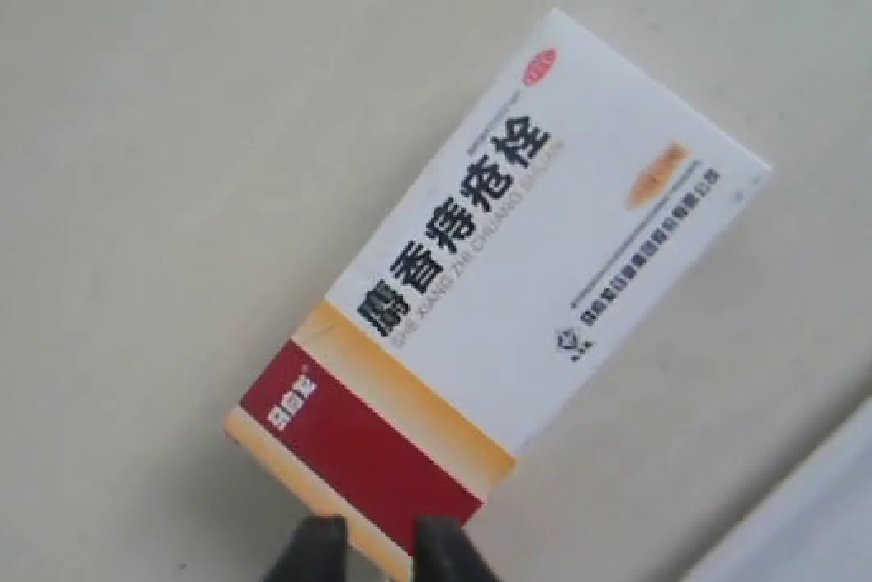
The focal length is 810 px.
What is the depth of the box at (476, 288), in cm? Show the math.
Real size ≈ 5.9 cm
Opposite edges: (389, 215), (587, 380)
Size in pixels = √((587 - 389)² + (380 - 215)²) = 258 px
Distance = focal length · real size / size in pixels = 810 · 5.9 / 258 = 18.5 cm
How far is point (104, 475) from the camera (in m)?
0.241
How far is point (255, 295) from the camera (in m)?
0.230
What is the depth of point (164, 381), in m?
0.236
